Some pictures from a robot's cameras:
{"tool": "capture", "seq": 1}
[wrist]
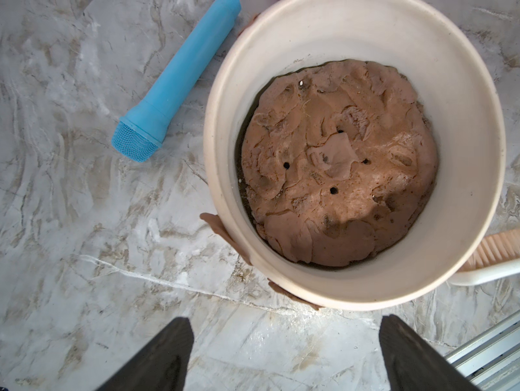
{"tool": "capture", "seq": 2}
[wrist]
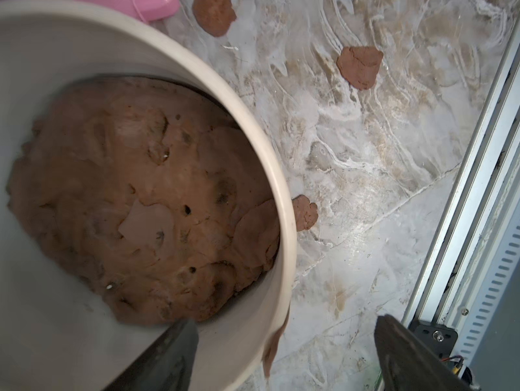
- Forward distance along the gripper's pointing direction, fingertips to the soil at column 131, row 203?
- about 8cm
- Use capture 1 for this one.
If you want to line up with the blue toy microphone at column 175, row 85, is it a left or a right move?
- left
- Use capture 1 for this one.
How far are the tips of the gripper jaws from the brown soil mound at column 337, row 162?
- about 14cm
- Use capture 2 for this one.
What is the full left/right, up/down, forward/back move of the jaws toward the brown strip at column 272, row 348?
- left: 1cm, down: 3cm, forward: 1cm
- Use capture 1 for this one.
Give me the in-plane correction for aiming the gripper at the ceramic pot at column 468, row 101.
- right: 13cm, up: 8cm
